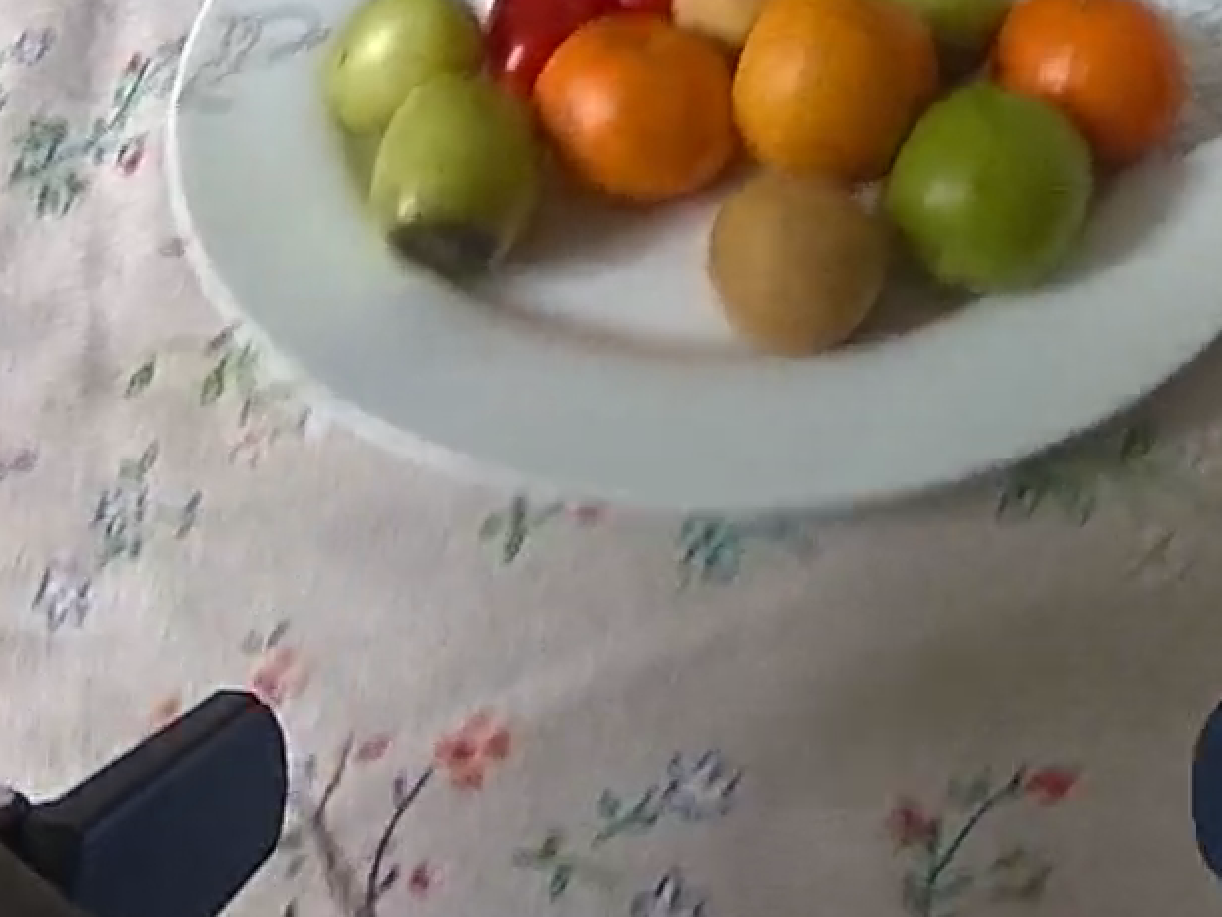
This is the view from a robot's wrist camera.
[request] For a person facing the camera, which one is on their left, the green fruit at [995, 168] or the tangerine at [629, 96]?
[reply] the green fruit
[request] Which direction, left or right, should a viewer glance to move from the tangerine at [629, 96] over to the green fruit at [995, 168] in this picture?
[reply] right
